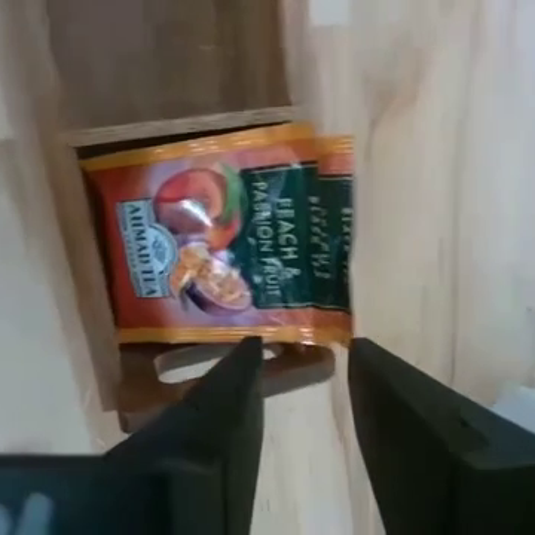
### left or right of the gripper, the orange peach-and-passion-fruit tea sachet at <223, 207>?
left

### Please tell me if, in the camera image, the end effector must shift up or down to be aimed at the orange peach-and-passion-fruit tea sachet at <223, 207>.
up

### How far away does the orange peach-and-passion-fruit tea sachet at <223, 207> sit from the point where this was shot in mm? No need to be exact. Just the number.
140

